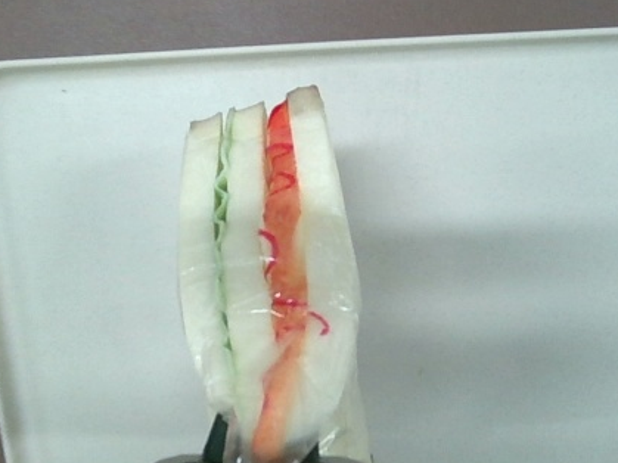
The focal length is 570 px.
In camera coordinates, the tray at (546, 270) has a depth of 0.301m.
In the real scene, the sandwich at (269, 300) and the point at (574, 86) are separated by 0.219m, point to point.
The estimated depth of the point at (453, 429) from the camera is 0.317m.
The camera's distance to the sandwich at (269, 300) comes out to 0.147m.
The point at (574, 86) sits 0.286m from the camera.
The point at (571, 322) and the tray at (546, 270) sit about 0.033m from each other.
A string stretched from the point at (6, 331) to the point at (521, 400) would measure 0.285m.
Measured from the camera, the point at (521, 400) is 0.314m away.
